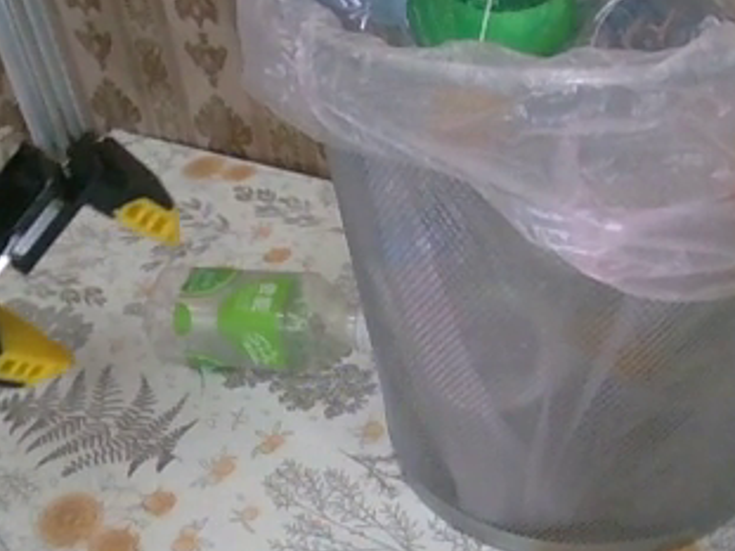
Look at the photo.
How much more distant than pixel [724, 3] is pixel [209, 308]?
=> about 24.4 centimetres
How much more distant than pixel [712, 247] is pixel [161, 138]?
=> about 58.5 centimetres
How much more distant than pixel [530, 157] is pixel [329, 195]?
=> about 49.0 centimetres
Looking at this photo, what's the depth of the pinkish liner bag seen at [610, 166]?
=> about 30.4 centimetres
Please report the distance between the lens and pixel [391, 171].
=> about 34.6 centimetres
How far does pixel [161, 138] sit from pixel [391, 171]?
=> about 62.0 centimetres
